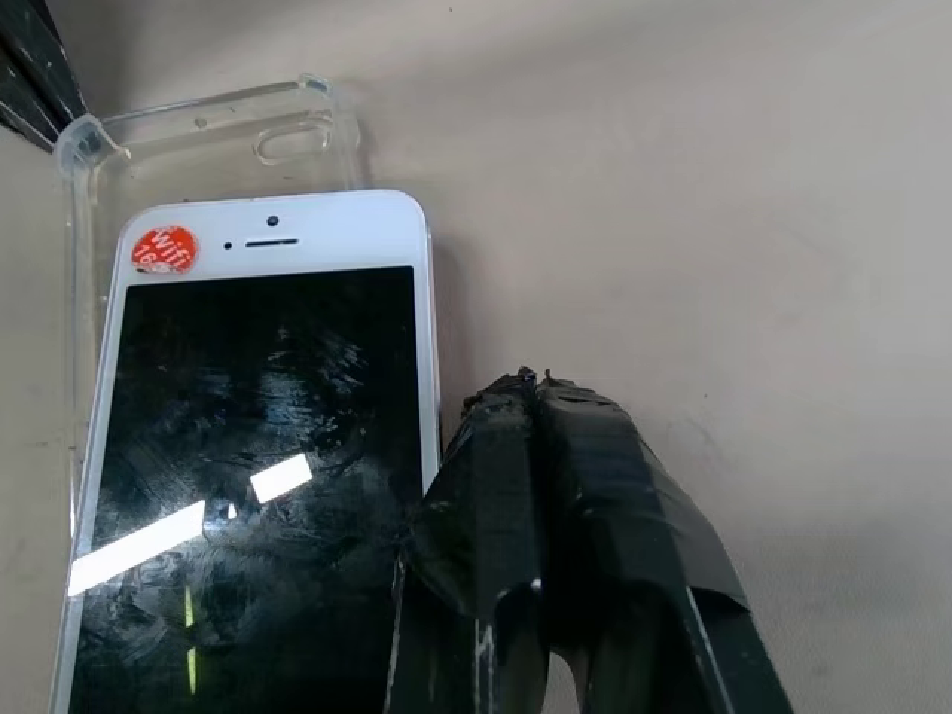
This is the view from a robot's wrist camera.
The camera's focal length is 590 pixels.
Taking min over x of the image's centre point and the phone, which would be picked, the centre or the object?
the object

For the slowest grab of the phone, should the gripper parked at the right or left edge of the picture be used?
right

